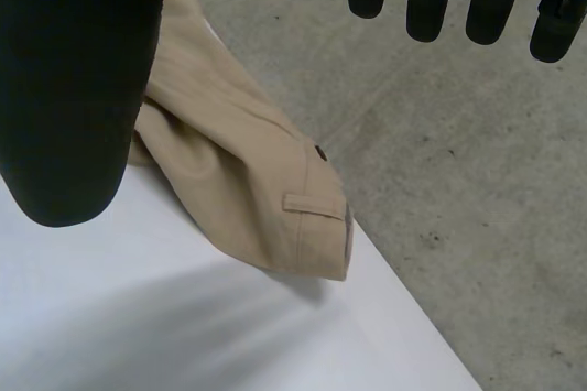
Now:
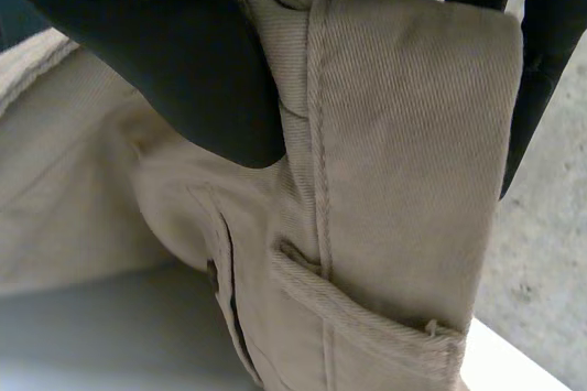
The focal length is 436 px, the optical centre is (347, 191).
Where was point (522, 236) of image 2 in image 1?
[446, 186]
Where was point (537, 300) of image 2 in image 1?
[441, 250]
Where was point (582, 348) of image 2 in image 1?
[466, 304]
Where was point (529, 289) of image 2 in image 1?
[436, 238]
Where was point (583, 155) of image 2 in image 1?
[527, 122]
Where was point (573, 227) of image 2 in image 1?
[495, 189]
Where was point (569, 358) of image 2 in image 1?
[452, 310]
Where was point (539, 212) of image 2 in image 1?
[469, 166]
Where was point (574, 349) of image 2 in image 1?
[459, 303]
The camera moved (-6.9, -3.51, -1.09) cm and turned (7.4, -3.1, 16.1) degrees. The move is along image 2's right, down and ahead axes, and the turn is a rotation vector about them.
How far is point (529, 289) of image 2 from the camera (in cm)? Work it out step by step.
Same point in image 1: (436, 238)
Lens distortion: small
Corrected for the turn = (436, 238) rotated by (-7.4, 3.1, -16.1) degrees = (480, 265)
Disparity in x = 480 − 529 = -49 px
Pixels from centre = 480 − 347 = 133 px
Depth = (focal length × move right − pixels from centre × move ahead) ÷ disparity = (436 × (-6.9) − 133 × (-1.09)) ÷ (-49) = (-3008.4 − (-144.97)) ÷ (-49) = -2863.43 ÷ (-49) = 58.4 cm
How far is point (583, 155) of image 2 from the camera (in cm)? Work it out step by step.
Same point in image 1: (527, 122)
Lens distortion: small
Corrected for the turn = (527, 122) rotated by (-7.4, 3.1, -16.1) degrees = (532, 127)
Disparity in x = 532 − 583 = -51 px
Pixels from centre = 532 − 347 = 185 px
Depth = (focal length × move right − pixels from centre × move ahead) ÷ disparity = (436 × (-6.9) − 185 × (-1.09)) ÷ (-51) = (-3008.4 − (-201.65)) ÷ (-51) = -2806.75 ÷ (-51) = 55.0 cm
